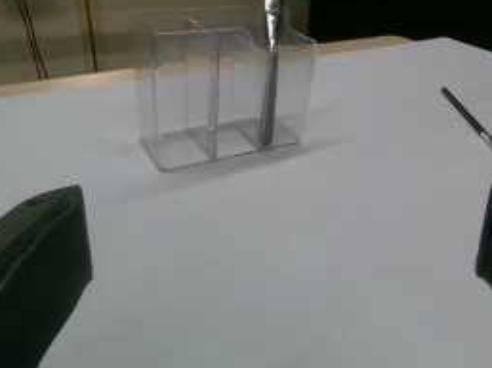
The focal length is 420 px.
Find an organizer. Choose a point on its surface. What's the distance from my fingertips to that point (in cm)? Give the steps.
Where the fingertips would meet: at (278, 200), depth: about 11.4 cm
Organizer: at (205, 54), depth: about 26.8 cm
Forward = object depth - fingertip depth = 26.8 - 11.4 = 15.4 cm
Right of the fingertips: about -3.4 cm
Down from the fingertips: about -8.5 cm
Distance = sqrt(forward^2 + right^2 + down^2) = sqrt(15.4^2 + (-3.4)^2 + (-8.5)^2) = 17.9 cm
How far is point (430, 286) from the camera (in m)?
0.227
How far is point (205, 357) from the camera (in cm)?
18.3
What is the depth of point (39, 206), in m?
0.079
